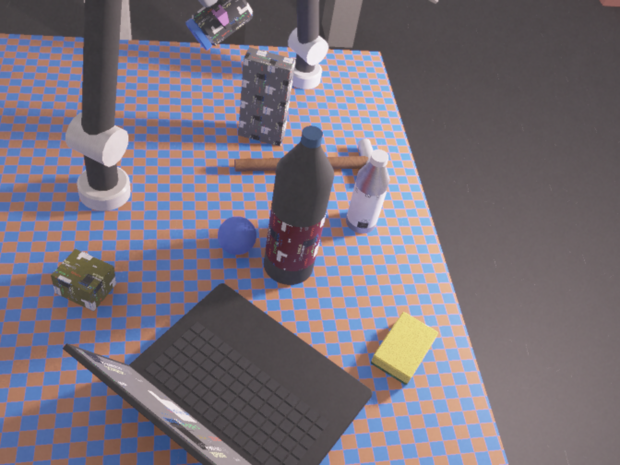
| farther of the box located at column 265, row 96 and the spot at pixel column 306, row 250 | The box located at column 265, row 96 |
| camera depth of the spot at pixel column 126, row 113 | 139.3 centimetres |
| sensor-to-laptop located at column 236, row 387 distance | 102.7 centimetres |
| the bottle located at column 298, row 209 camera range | 102.6 centimetres |
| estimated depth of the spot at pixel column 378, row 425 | 103.0 centimetres |
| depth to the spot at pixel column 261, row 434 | 98.5 centimetres |
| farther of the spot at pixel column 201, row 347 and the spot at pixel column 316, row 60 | The spot at pixel column 316, row 60 |
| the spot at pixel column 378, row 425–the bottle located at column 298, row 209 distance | 34.9 centimetres |
